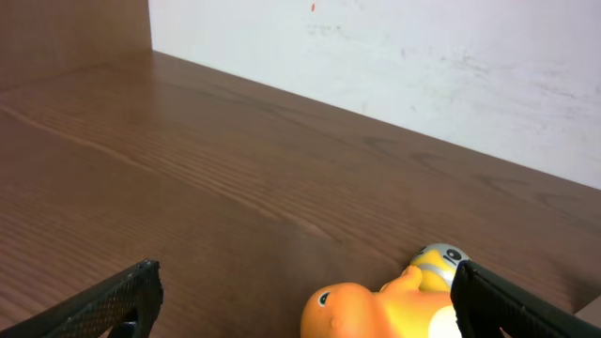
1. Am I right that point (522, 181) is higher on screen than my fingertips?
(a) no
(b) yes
b
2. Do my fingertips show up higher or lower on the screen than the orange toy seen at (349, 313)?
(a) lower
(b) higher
b
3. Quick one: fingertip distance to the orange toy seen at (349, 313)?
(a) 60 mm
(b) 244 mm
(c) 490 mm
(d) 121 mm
d
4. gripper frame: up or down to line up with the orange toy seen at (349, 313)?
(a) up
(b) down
b
